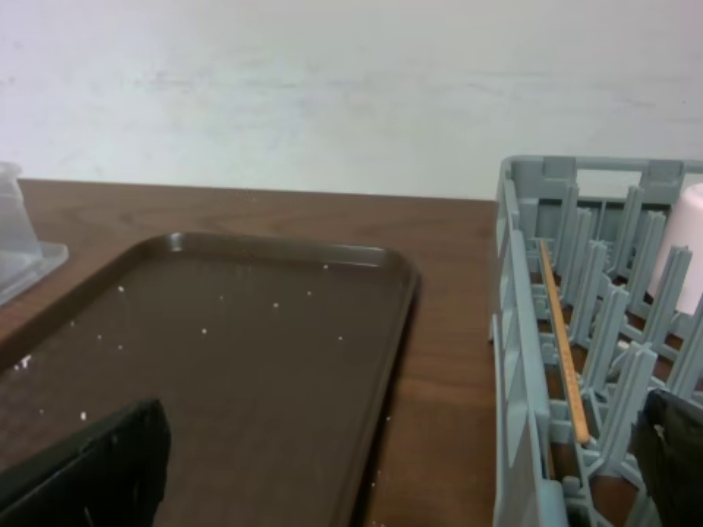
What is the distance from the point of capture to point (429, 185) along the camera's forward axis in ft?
1.992

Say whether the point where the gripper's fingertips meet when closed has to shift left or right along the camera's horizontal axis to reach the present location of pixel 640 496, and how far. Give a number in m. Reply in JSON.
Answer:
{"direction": "right", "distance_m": 0.141}

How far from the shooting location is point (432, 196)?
61.4 cm

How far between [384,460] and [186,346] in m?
0.186

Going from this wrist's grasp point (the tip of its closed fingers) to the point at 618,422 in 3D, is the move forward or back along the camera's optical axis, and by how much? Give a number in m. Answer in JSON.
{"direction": "forward", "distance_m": 0.143}

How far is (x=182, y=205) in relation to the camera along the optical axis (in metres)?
0.634

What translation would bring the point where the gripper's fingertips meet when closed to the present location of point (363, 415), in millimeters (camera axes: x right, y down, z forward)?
(0, 64, 214)

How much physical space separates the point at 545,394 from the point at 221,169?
0.573 metres

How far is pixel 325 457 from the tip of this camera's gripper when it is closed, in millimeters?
209

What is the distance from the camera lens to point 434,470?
27.3 cm

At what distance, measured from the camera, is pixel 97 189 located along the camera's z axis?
70.2 centimetres

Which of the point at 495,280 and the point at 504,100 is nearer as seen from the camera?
the point at 495,280

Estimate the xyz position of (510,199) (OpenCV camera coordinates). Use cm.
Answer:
(12.4, -4.9, 35.8)

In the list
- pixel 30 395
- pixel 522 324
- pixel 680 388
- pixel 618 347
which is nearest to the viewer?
pixel 522 324

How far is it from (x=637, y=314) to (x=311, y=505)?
0.294 meters

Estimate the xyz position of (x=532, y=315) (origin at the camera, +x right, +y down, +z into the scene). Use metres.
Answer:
(0.092, 0.026, 0.233)

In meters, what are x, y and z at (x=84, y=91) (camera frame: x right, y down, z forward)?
(-0.353, -0.229, 0.661)

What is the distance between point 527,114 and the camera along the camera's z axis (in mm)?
537

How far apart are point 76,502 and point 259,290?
36.7 cm

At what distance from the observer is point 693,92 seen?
1.580 feet

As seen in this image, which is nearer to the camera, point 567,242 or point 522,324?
point 522,324

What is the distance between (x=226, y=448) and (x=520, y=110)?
0.466 m

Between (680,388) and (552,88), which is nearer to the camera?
(680,388)

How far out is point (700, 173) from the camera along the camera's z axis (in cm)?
40.4

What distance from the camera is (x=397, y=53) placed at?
0.541 m

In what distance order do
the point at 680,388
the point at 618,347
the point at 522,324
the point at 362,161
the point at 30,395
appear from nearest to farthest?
the point at 522,324
the point at 680,388
the point at 618,347
the point at 30,395
the point at 362,161

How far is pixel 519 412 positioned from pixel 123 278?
406 millimetres
